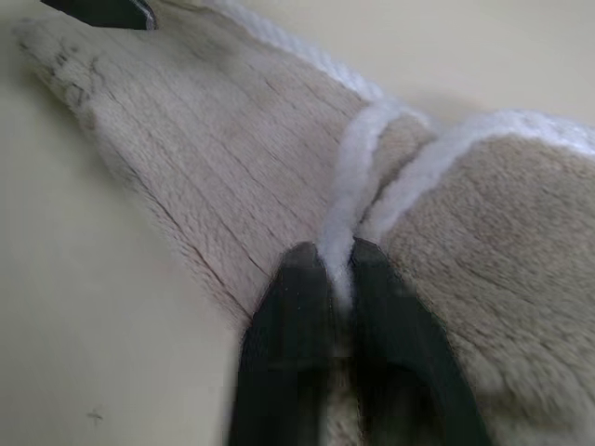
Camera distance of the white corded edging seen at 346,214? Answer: roughly 0.098 meters
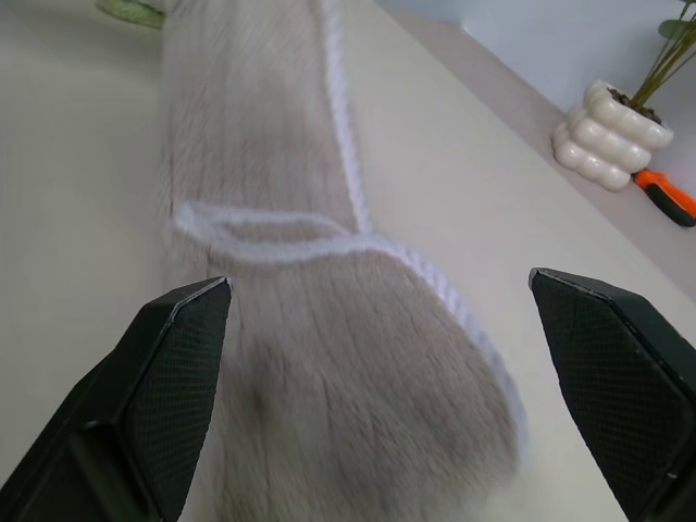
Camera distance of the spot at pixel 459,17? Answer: roughly 0.713 meters
